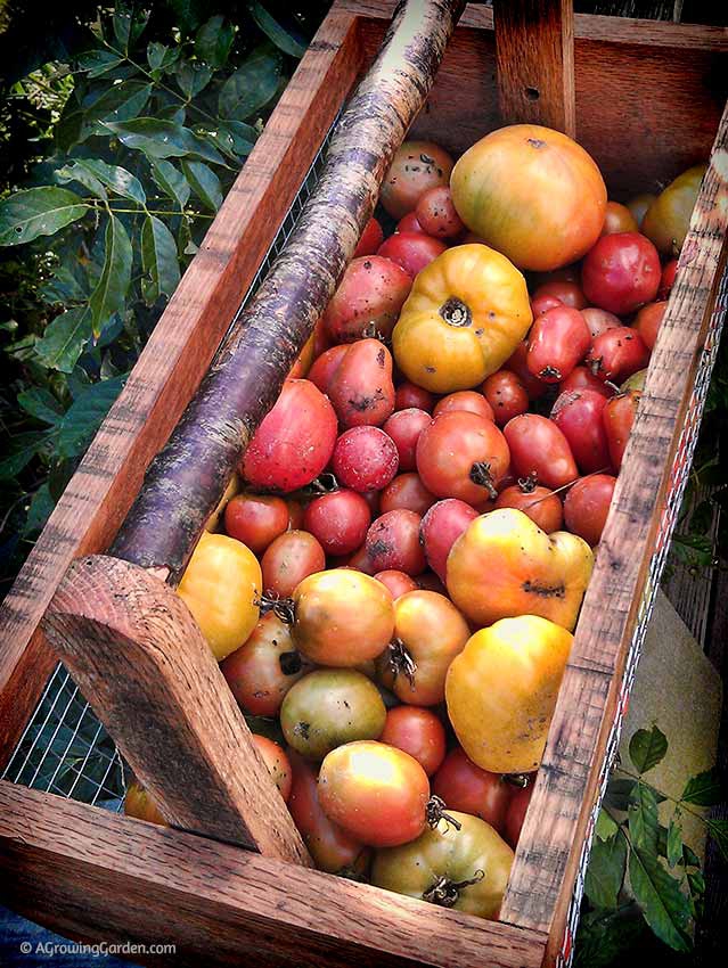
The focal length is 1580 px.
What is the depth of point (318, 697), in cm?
77.8
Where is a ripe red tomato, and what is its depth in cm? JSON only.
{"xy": [292, 440], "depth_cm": 83.9}
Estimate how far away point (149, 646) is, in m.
0.614
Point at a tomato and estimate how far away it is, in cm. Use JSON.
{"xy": [531, 195], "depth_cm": 91.0}
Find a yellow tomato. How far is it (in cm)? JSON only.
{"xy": [461, 319], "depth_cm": 89.0}
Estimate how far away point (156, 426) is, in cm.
83.1
